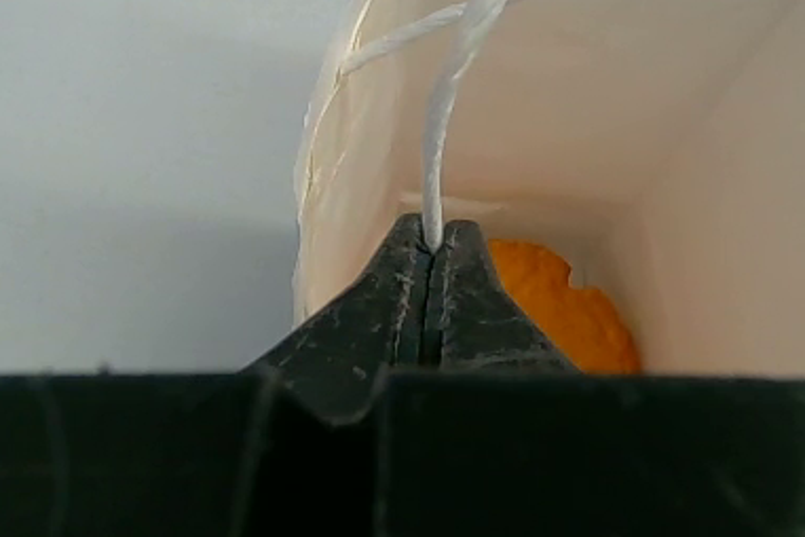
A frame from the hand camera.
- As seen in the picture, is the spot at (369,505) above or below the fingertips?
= below
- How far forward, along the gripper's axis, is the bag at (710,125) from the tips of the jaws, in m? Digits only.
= 0.116
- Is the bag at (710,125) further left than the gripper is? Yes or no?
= no
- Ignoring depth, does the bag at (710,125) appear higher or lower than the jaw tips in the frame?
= higher
